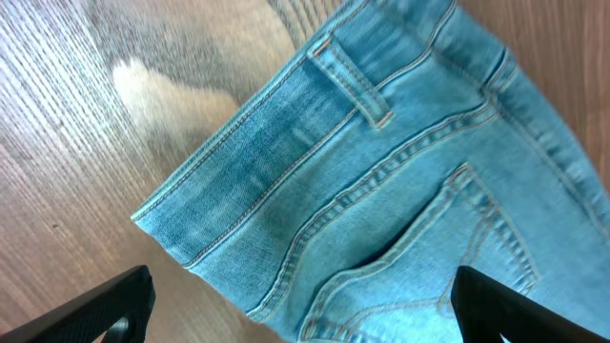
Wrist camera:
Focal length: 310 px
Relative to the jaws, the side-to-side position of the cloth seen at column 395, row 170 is 0.054 m to the right.
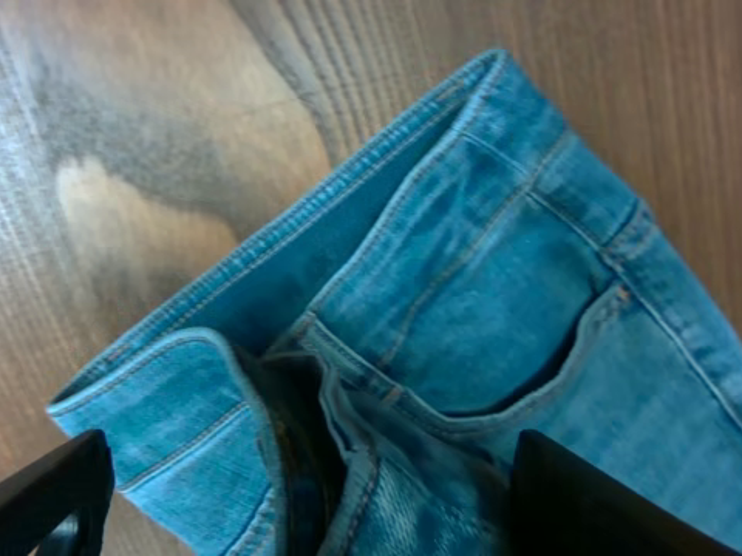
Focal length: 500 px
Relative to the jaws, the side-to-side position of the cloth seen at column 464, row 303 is 0.058 m to the right.
